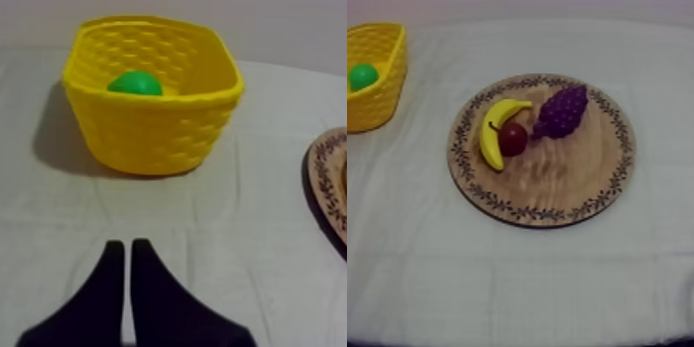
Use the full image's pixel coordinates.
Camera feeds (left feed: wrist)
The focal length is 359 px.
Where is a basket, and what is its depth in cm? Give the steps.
Pixel: (150, 130)
Edge pixels: (65, 88), (237, 102)
Size in pixels = √((237 − 65)² + (102 − 88)²) = 173 px
Physical size ≈ 17.1 cm
Distance from the camera = focal length × physical size ÷ size in pixels = 359 × 17.1 ÷ 173 = 35.5 cm
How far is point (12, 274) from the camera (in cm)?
30.6
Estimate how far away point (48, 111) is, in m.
0.502
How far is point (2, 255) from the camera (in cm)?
32.0
